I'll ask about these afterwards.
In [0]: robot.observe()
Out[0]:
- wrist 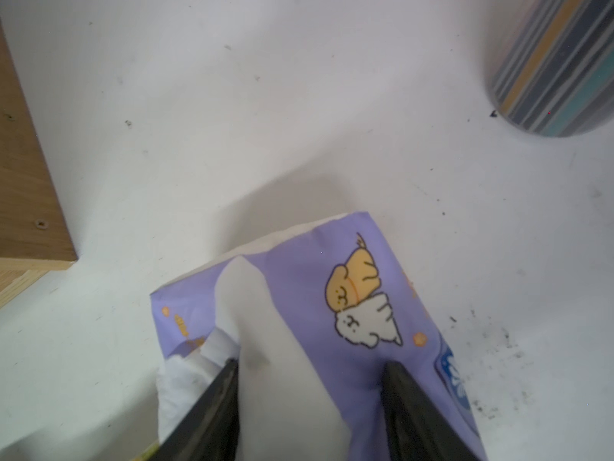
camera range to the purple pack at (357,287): 4 inches.
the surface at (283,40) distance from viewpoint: 7 inches.
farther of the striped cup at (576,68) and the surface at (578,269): The surface at (578,269).
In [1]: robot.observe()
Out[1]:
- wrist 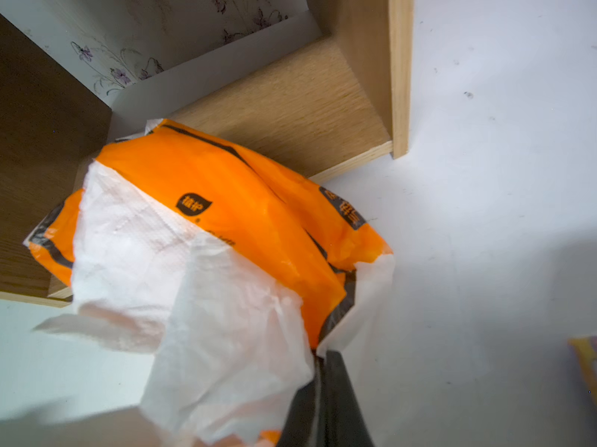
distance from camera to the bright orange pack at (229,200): 4 inches.
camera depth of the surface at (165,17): 14 inches.
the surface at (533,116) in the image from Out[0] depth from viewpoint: 5 inches.
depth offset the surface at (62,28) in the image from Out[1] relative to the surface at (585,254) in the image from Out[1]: 10 inches.
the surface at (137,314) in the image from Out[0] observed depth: 6 inches.
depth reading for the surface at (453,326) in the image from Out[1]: 5 inches.
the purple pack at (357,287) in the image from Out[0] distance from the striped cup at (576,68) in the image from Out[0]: 5 inches.
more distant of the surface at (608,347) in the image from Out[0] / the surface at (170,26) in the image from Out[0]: The surface at (170,26) in the image from Out[0].
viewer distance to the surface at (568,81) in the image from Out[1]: 6 inches.
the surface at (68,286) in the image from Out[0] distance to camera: 7 inches.
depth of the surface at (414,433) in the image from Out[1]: 5 inches.
